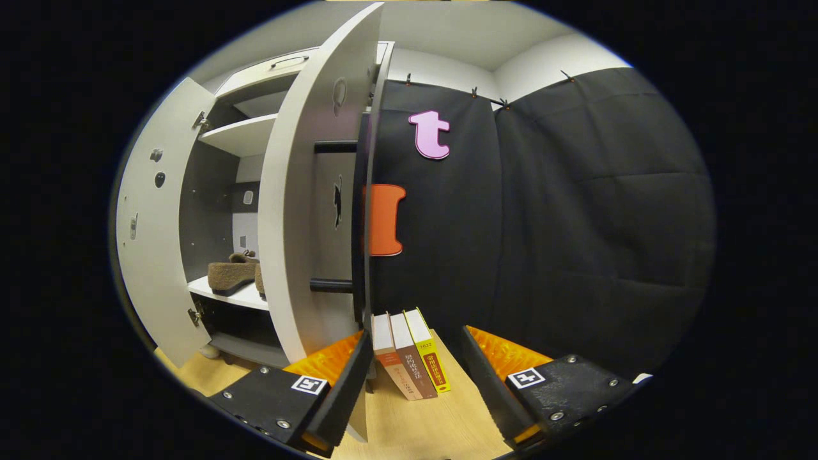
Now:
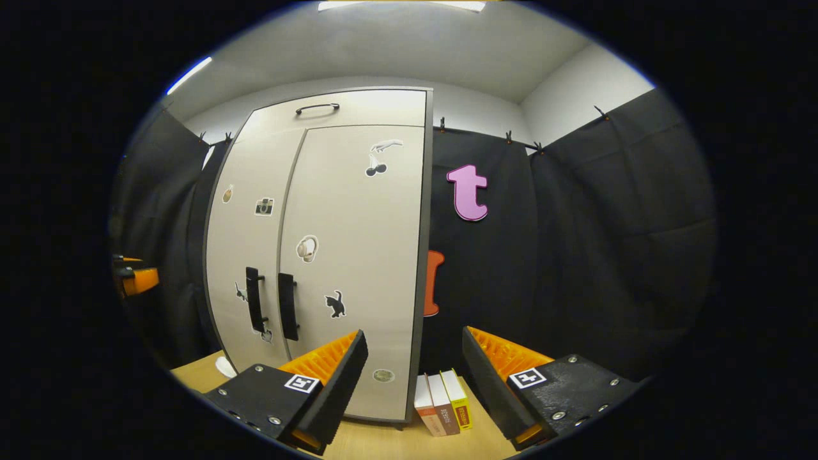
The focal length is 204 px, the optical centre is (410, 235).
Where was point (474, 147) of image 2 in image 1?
[438, 97]
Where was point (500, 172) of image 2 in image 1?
[464, 119]
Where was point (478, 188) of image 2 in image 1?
[440, 130]
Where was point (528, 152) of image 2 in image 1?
[493, 106]
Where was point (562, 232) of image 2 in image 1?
[528, 175]
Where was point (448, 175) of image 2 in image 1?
[410, 118]
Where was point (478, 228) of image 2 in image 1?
[440, 166]
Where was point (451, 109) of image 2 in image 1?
[421, 69]
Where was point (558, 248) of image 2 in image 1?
[524, 192]
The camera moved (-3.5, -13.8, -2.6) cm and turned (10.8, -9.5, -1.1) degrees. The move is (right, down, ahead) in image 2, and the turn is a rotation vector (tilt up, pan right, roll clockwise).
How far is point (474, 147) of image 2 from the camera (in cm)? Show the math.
Match in image 1: (438, 97)
Lens distortion: too large to triangulate
Depth by eye ≈ 96.1 cm
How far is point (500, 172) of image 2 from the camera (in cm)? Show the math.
Match in image 1: (464, 119)
Lens distortion: too large to triangulate
Depth by eye ≈ 95.3 cm
